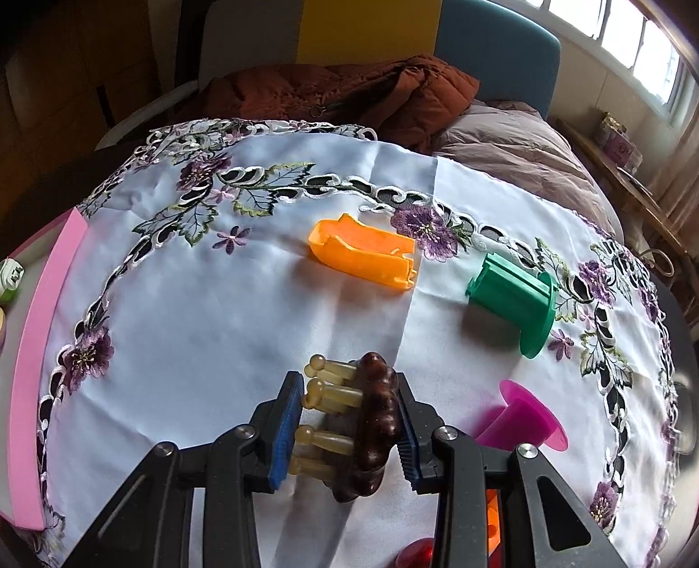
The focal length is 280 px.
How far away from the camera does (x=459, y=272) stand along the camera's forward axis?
19.4 cm

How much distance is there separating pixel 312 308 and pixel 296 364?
0.036 m

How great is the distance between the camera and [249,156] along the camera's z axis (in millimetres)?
258

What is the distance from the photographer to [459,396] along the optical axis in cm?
14.1

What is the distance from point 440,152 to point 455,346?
0.395 meters

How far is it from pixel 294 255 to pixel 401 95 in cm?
41.6

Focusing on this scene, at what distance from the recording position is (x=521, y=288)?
0.152m

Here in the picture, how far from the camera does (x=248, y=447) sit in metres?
0.067

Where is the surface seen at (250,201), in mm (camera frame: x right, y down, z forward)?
(-82, -70, 214)

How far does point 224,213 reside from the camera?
20.4 cm

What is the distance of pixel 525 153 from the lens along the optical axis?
362 millimetres

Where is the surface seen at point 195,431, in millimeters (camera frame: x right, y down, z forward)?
(-81, 75, 113)

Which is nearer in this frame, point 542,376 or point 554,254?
point 542,376

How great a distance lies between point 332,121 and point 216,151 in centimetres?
26.9

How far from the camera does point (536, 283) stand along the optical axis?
0.509 ft

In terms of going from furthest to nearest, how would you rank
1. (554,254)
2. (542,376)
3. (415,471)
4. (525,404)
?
1. (554,254)
2. (542,376)
3. (525,404)
4. (415,471)

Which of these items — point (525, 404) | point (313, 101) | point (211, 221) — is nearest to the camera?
point (525, 404)

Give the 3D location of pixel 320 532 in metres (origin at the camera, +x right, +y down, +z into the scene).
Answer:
(-0.013, 0.118, 0.092)

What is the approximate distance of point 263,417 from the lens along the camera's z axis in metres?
0.083

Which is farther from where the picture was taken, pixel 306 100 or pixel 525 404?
pixel 306 100

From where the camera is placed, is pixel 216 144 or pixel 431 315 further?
pixel 216 144

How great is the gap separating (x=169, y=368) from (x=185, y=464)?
0.089m
